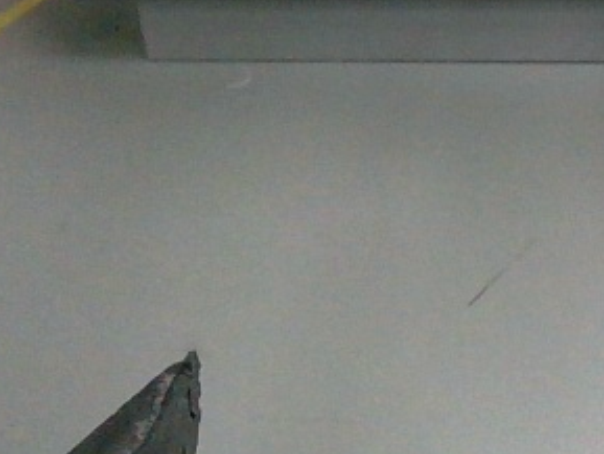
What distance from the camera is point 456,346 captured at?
3.100 feet

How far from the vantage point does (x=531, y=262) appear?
3.476 feet

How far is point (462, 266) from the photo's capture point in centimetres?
106.8

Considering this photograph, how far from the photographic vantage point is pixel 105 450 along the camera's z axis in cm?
8.9
